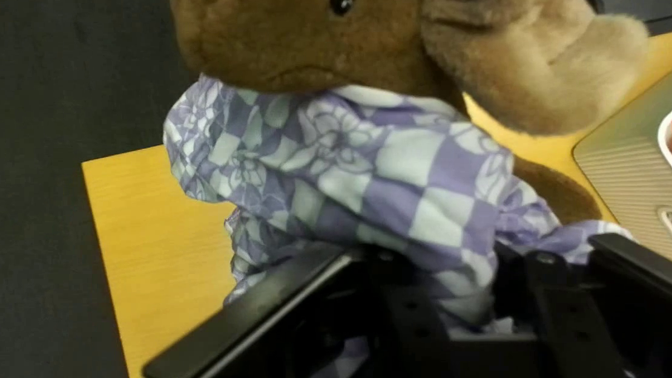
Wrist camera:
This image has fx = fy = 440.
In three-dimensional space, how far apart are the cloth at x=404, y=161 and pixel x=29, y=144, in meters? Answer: 1.445
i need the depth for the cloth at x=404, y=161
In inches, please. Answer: 4.6
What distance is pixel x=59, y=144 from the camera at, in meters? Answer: 1.265
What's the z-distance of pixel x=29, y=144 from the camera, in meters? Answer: 1.263
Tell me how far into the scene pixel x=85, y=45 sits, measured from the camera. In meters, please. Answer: 1.279
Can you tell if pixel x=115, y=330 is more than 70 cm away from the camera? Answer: yes
